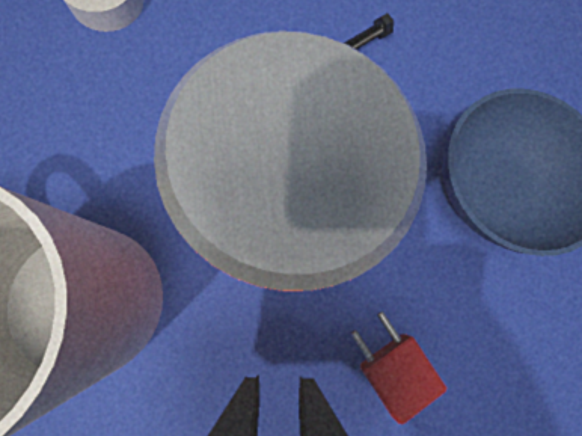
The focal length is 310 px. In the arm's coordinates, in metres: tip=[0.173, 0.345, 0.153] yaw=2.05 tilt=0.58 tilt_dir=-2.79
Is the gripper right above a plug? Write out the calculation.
Plug: at (400, 374)
Where the gripper would land: (267, 338)
Offset right in the picture ≈ 0.071 m
Offset up in the picture ≈ -0.017 m
Picture right, in the arm's axes = (cos(yaw), sin(yaw)) = (cos(2.05), sin(2.05)) = (-0.461, 0.887)
Picture up, in the arm's axes = (-sin(yaw), cos(yaw)) = (-0.887, -0.461)
Move = offset right × picture right + offset up × picture up = 0.071 × (-0.461, 0.887) + (-0.017) × (-0.887, -0.461) = (-0.018, 0.071) m
Goal = tip + move = (0.173, 0.345) + (-0.018, 0.071) = (0.155, 0.416) m
Distance to move = √((-0.018)² + 0.071²) = 0.073 m
Lined up (within 0.02 m)? 0.073 ≥ 0.02, so no
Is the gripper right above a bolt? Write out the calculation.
Bolt: at (374, 32)
Where the gripper would land: (267, 338)
Offset right in the picture ≈ 0.066 m
Offset up in the picture ≈ 0.196 m
Picture right, in the arm's axes = (cos(yaw), sin(yaw)) = (cos(2.05), sin(2.05)) = (-0.461, 0.887)
Picture up, in the arm's axes = (-sin(yaw), cos(yaw)) = (-0.887, -0.461)
Move = offset right × picture right + offset up × picture up = 0.066 × (-0.461, 0.887) + 0.196 × (-0.887, -0.461) = (-0.204, -0.032) m
Goal = tip + move = (0.173, 0.345) + (-0.204, -0.032) = (-0.031, 0.313) m
Distance to move = √((-0.204)² + (-0.032)²) = 0.206 m
Lined up (within 0.02 m)? 0.206 ≥ 0.02, so no
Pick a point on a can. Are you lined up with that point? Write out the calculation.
Can: at (290, 160)
Where the gripper would land: (267, 338)
Offset right in the picture ≈ 0.000 m
Offset up in the picture ≈ 0.061 m
Picture right, in the arm's axes = (cos(yaw), sin(yaw)) = (cos(2.05), sin(2.05)) = (-0.461, 0.887)
Picture up, in the arm's axes = (-sin(yaw), cos(yaw)) = (-0.887, -0.461)
Move = offset right × picture right + offset up × picture up = 0.000 × (-0.461, 0.887) + 0.061 × (-0.887, -0.461) = (-0.054, -0.028) m
Goal = tip + move = (0.173, 0.345) + (-0.054, -0.028) = (0.119, 0.317) m
Distance to move = √((-0.054)² + (-0.028)²) = 0.061 m
Lined up (within 0.02 m)? 0.061 ≥ 0.02, so no
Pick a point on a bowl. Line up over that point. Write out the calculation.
Bowl: at (528, 172)
Where the gripper would land: (267, 338)
Offset right in the picture ≈ 0.168 m
Offset up in the picture ≈ 0.106 m
Picture right, in the arm's axes = (cos(yaw), sin(yaw)) = (cos(2.05), sin(2.05)) = (-0.461, 0.887)
Picture up, in the arm's axes = (-sin(yaw), cos(yaw)) = (-0.887, -0.461)
Move = offset right × picture right + offset up × picture up = 0.168 × (-0.461, 0.887) + 0.106 × (-0.887, -0.461) = (-0.171, 0.100) m
Goal = tip + move = (0.173, 0.345) + (-0.171, 0.100) = (0.002, 0.445) m
Distance to move = √((-0.171)² + 0.100²) = 0.198 m
Lined up before the move (within 0.02 m)? 0.198 ≥ 0.02, so no
